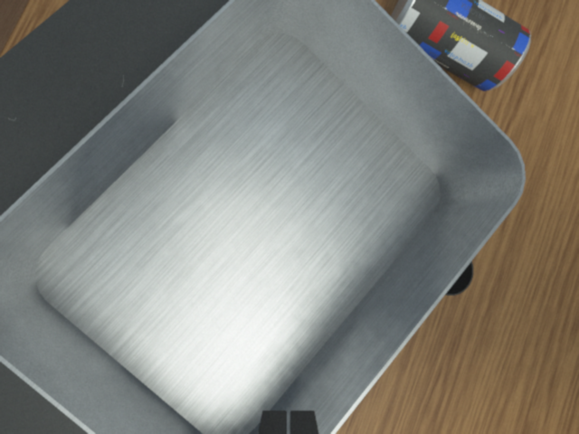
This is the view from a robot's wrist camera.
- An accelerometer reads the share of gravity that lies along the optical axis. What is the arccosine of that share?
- 11 degrees
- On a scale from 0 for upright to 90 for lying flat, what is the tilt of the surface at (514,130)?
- 90 degrees
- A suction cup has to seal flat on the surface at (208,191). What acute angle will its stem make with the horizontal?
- 90 degrees
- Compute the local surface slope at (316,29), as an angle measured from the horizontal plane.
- 90 degrees
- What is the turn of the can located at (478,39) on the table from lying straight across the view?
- 25 degrees
